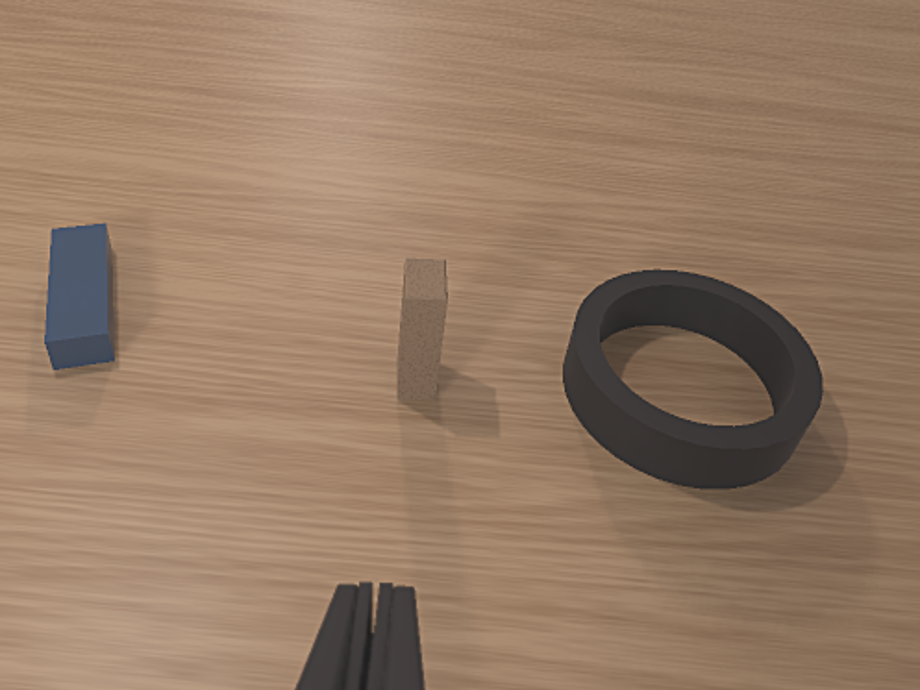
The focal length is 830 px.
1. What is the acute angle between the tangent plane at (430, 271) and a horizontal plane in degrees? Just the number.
0
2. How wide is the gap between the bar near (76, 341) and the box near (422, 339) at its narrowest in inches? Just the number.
4.4
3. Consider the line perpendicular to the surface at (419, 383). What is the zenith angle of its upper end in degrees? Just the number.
90
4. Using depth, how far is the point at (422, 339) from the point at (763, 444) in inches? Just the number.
4.9
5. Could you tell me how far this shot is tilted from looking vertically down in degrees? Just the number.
45
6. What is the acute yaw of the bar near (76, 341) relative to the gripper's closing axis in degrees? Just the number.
71
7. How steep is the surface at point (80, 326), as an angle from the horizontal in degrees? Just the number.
1
